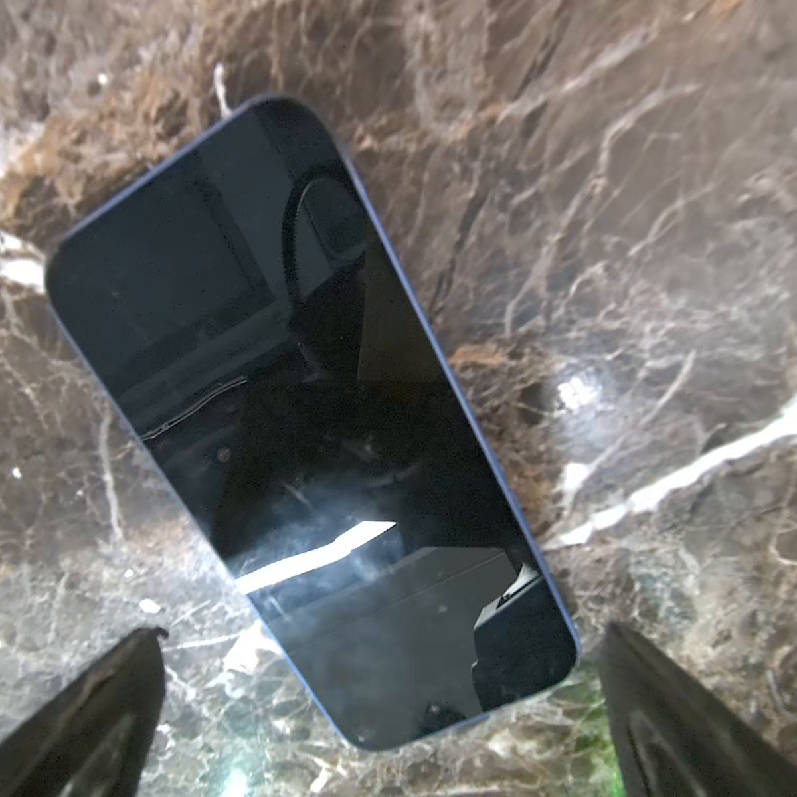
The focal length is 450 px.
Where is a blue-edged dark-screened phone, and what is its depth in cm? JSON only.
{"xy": [296, 414], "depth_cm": 10.3}
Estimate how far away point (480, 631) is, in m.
0.116
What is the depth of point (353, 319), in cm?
9.6
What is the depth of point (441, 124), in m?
0.088
